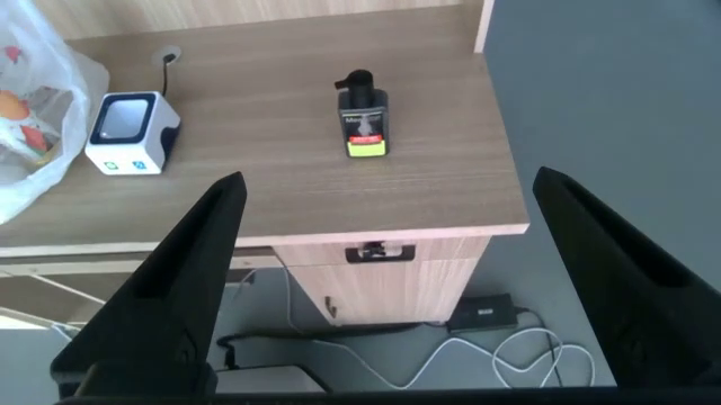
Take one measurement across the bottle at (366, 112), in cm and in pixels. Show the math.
Real span ≈ 6.0 cm
Endpoints: (340, 116), (388, 110)
Span in pixels = √((388 − 340)² + (116 − 110)²) = 48 px
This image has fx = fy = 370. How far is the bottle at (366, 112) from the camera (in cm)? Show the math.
Depth = focal length × real span / span in pixels = 370 × 6.0 / 48 = 46.2 cm
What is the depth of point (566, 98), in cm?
151.9
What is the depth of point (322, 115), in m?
0.59
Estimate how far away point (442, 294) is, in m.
0.77
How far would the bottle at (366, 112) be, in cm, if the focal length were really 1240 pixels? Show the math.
Depth = focal length × real span / span in pixels = 1240 × 6.0 / 48 = 155.0 cm
